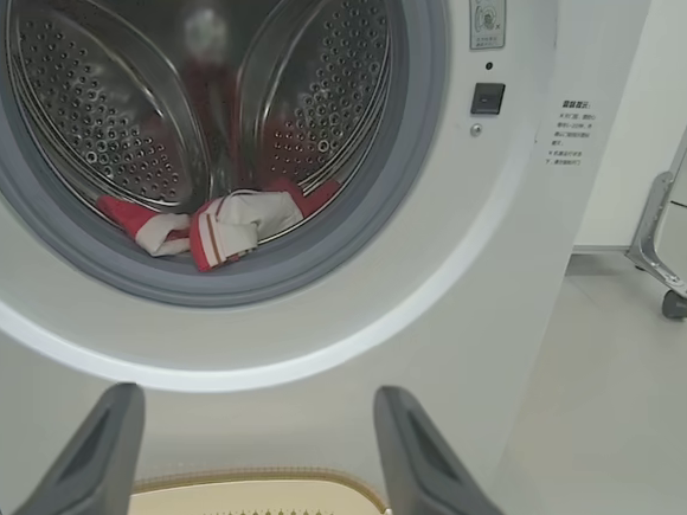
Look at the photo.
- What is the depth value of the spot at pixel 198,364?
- 46.7 cm.
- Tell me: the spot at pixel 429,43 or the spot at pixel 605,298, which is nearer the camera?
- The spot at pixel 429,43.
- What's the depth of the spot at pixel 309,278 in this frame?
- 45.1 cm.
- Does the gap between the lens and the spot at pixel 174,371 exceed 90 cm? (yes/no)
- No.
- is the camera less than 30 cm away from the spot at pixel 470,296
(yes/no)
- No.
